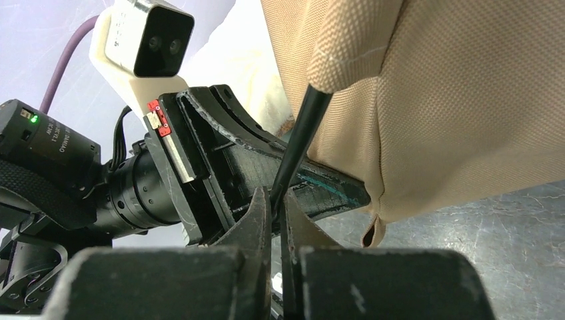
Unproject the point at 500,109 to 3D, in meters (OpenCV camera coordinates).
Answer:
(0.083, -0.019, 0.108)

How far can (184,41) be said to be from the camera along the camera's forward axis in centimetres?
18.1

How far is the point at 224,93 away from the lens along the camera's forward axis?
0.19m

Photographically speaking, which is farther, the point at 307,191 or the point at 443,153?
the point at 307,191

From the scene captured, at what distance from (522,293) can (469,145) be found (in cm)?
25.9

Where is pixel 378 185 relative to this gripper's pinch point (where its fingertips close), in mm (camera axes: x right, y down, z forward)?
(54, -5, 4)

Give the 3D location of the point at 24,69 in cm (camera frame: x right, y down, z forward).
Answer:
(-46.1, -16.5, 51.1)

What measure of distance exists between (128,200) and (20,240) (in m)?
0.07

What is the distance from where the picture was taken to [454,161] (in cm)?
13.2

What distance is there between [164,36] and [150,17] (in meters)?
0.01

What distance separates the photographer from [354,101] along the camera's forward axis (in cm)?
12.6

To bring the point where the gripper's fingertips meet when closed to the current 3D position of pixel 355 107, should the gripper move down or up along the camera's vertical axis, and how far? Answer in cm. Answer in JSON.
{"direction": "up", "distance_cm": 4.2}

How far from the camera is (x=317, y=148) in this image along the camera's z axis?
0.17 metres

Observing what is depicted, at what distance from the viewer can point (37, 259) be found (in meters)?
0.20

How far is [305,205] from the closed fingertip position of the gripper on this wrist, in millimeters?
29

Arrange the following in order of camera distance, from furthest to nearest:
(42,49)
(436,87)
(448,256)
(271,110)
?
1. (42,49)
2. (271,110)
3. (436,87)
4. (448,256)

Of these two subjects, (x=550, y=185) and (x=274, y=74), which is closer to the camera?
(x=550, y=185)

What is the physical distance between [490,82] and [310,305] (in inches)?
4.33

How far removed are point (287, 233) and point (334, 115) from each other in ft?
0.24

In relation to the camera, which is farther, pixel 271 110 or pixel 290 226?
pixel 271 110

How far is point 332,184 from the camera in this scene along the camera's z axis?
164 mm

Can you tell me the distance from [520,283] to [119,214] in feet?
1.21

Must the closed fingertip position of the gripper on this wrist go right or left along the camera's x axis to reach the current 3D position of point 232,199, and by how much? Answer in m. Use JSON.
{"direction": "left", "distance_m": 0.027}

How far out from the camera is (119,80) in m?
0.16

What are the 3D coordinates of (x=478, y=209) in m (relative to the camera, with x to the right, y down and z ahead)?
(0.220, 0.054, 0.317)

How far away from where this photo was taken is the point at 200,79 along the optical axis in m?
0.57

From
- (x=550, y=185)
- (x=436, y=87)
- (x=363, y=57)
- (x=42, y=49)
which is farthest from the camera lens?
(x=42, y=49)
